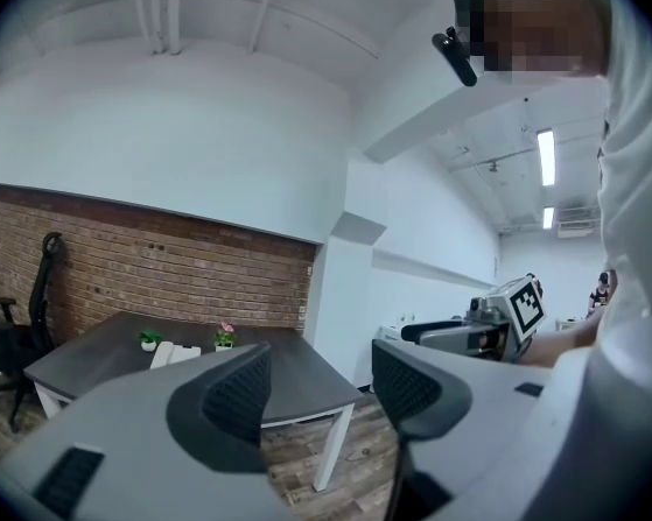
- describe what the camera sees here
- A wide-angle view of a white-walled office with a brick section, dark-topped and grey desks, and a person on the right holding a gripper device with a square black-and-white marker.
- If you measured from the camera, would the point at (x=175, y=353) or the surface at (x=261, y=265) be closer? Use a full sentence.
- In this photo, of the point at (x=175, y=353) and the surface at (x=261, y=265), the one closer to the camera is the point at (x=175, y=353).
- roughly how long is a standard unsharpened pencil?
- about 19 cm
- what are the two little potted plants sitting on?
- the dark-topped desk
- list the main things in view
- Desks, a black office chair, two small potted plants, a white object on the desk, a brick wall, ceiling lights, and a person with a handheld gripper.
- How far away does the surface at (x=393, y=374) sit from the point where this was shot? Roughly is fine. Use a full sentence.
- The surface at (x=393, y=374) has a depth from the camera of 0.07 m.
